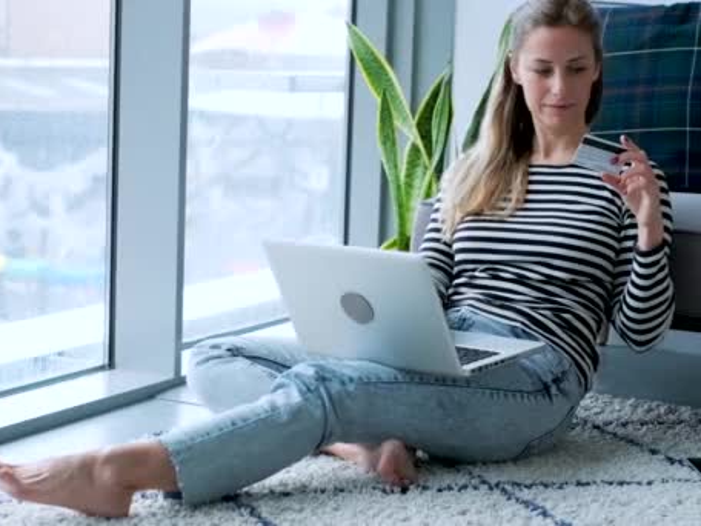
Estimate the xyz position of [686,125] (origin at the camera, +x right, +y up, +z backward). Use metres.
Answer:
(0.71, 0.29, -3.13)

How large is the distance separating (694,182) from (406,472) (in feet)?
3.93

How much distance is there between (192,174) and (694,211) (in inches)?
54.9

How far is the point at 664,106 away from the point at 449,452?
1169 millimetres

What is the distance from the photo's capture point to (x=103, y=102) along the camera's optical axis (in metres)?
3.17

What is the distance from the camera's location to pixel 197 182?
3.64 metres

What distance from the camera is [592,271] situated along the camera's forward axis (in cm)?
245

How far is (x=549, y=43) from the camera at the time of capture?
2.47 metres

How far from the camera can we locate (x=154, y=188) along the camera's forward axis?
313cm

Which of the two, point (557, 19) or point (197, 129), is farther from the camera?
point (197, 129)

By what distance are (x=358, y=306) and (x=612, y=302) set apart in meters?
0.52

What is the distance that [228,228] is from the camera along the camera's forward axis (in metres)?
3.77

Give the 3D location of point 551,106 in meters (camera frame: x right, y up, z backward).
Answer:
(0.34, 0.26, -2.49)

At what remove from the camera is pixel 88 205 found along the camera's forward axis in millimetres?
3155

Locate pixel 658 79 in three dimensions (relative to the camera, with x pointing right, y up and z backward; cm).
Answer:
(66, 40, -317)

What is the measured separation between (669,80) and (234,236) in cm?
122

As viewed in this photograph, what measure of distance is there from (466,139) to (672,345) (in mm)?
746

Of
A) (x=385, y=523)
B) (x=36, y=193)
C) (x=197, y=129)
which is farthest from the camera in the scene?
(x=197, y=129)

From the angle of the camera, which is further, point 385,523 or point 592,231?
point 592,231

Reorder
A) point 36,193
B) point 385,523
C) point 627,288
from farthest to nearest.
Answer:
point 36,193
point 627,288
point 385,523

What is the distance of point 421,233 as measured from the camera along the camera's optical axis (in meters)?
2.86

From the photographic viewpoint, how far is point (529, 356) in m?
2.34

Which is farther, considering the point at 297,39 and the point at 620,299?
the point at 297,39
